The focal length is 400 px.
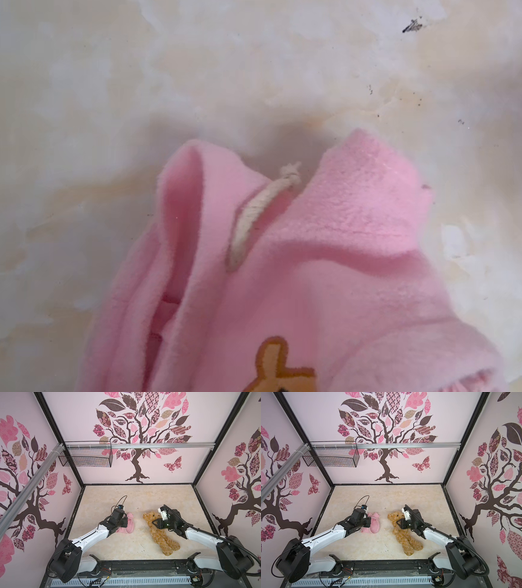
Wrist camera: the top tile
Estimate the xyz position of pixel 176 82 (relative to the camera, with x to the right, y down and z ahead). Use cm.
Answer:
(-3.8, -5.2, 20.6)

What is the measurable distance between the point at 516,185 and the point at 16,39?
0.26 meters

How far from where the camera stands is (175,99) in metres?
0.20

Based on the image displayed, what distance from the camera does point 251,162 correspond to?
19.7 centimetres

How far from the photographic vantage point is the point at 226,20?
21.6cm

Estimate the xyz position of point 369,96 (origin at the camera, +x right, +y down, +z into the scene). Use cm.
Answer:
(6.0, -5.0, 20.9)

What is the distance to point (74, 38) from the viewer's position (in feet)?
0.69

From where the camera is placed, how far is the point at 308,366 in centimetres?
10.6

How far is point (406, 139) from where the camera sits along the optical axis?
204 millimetres

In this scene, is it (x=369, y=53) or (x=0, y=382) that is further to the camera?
(x=369, y=53)

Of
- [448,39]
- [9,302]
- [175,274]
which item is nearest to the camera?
[175,274]

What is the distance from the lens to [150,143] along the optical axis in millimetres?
198

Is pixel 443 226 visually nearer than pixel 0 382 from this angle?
No

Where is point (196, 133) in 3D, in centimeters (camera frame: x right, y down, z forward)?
(-2.8, -2.8, 20.0)

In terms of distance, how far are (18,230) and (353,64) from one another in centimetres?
17.2

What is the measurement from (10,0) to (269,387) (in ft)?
0.68

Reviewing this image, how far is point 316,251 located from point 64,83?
14.6cm

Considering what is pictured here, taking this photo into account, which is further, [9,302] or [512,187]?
[512,187]

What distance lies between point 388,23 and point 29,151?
0.621 ft

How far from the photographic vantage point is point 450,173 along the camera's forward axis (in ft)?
0.66

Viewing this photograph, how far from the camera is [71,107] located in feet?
0.66

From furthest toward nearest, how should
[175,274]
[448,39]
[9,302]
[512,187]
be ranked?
1. [448,39]
2. [512,187]
3. [9,302]
4. [175,274]
